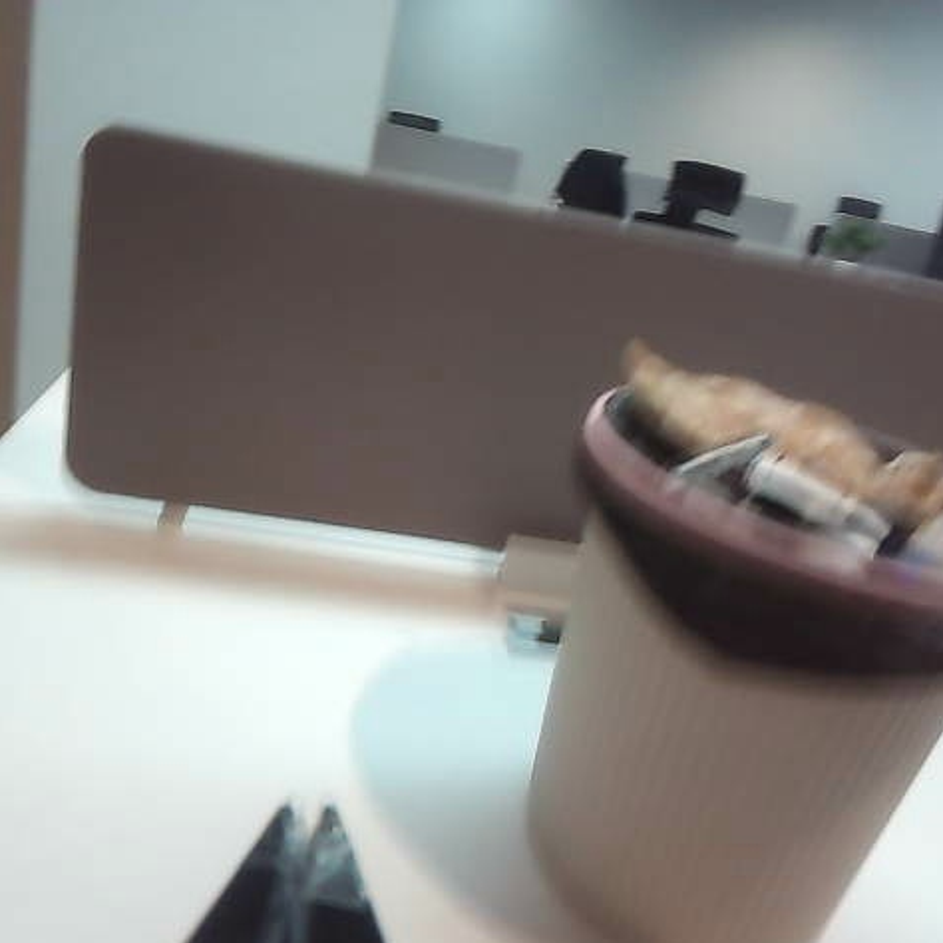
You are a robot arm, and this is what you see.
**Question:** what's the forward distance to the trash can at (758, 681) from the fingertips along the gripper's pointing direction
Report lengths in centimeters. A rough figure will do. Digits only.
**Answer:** 26

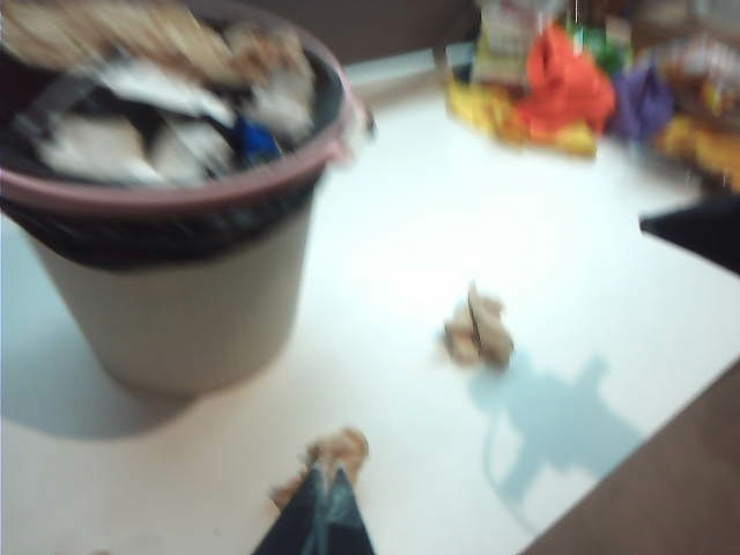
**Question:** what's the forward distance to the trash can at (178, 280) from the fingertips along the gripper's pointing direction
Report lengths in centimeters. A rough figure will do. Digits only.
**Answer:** 22

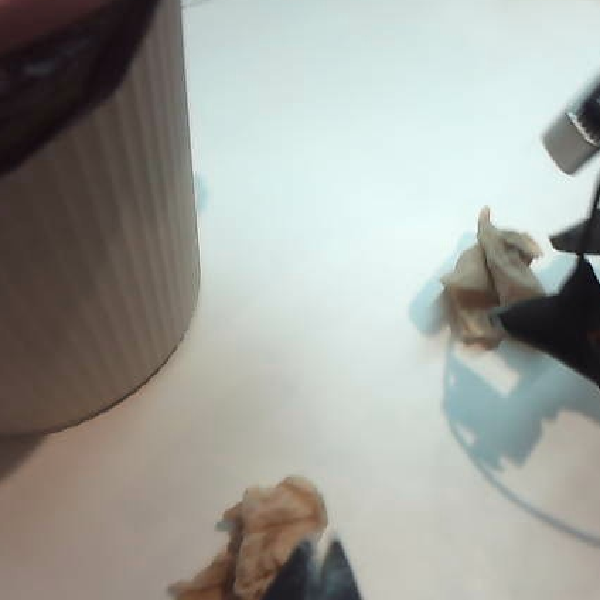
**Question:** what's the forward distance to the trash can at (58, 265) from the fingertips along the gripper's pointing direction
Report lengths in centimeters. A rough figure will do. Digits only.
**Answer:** 14

